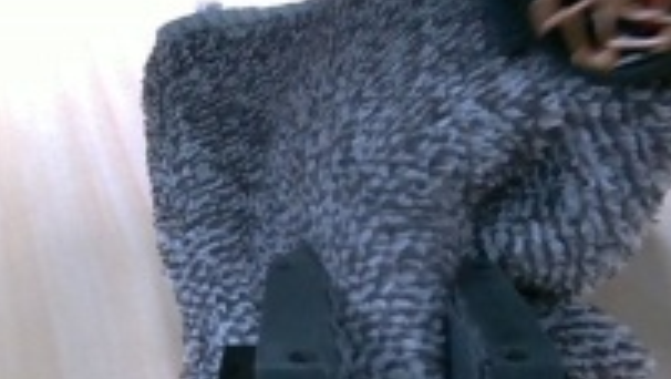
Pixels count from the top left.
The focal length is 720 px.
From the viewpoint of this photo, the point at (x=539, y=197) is 92 millimetres away.
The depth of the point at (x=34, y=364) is 197 millimetres.
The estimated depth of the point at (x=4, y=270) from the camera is 224 millimetres.
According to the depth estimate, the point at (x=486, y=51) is 89 millimetres from the camera.
